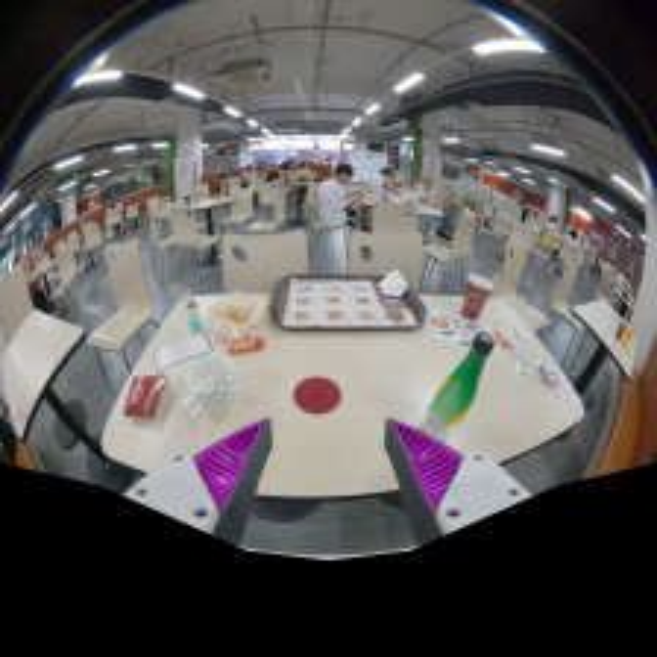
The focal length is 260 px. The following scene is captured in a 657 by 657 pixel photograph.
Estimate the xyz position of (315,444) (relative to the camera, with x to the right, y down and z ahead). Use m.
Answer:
(-0.024, 0.193, 0.392)

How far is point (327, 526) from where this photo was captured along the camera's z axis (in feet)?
2.847

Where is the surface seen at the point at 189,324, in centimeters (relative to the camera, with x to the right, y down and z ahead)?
(-36.3, -0.8, 59.1)

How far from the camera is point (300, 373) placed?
0.519 metres

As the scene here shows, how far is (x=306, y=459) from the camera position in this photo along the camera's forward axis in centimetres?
36.8

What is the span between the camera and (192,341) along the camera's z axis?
578 millimetres

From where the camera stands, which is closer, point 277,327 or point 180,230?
point 277,327

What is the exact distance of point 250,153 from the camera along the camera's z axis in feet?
19.322

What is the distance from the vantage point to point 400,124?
526.9 centimetres

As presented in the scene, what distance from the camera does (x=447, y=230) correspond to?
8.047ft

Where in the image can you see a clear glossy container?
[209, 376]

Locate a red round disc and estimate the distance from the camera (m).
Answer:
[318, 394], 0.475 m

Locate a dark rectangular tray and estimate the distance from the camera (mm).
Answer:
(344, 303), 728 mm

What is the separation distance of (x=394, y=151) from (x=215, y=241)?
6530 millimetres

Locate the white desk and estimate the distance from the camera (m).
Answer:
(329, 441), 0.396 m

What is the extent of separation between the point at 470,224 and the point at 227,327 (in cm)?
216.6

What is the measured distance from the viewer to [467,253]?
80.48 inches

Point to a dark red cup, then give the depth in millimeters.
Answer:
[473, 297], 663 millimeters

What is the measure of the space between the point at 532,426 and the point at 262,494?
0.547 meters

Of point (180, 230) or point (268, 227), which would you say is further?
point (268, 227)

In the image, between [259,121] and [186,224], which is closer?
[186,224]

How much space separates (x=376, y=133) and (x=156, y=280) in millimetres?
6841
